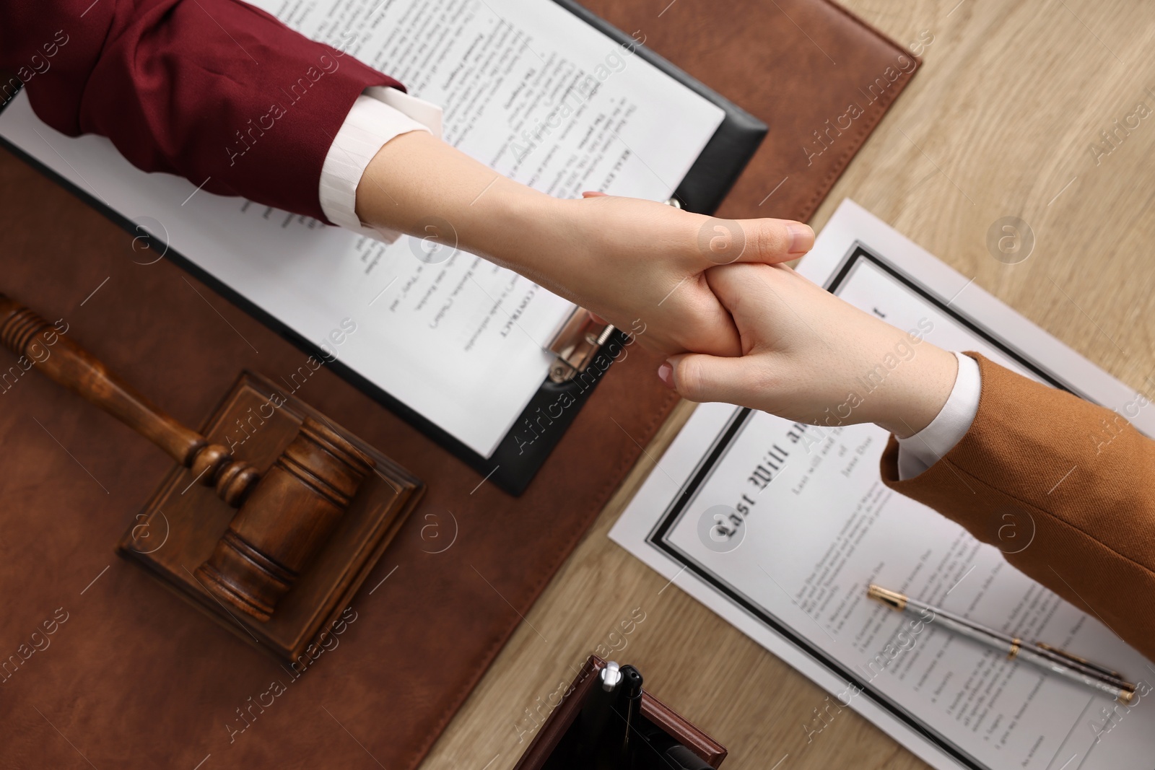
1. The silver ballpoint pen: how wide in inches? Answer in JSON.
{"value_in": 0.4}
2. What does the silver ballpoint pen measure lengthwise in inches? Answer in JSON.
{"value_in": 5.5}
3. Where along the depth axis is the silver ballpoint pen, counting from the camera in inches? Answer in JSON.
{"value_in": 16.0}
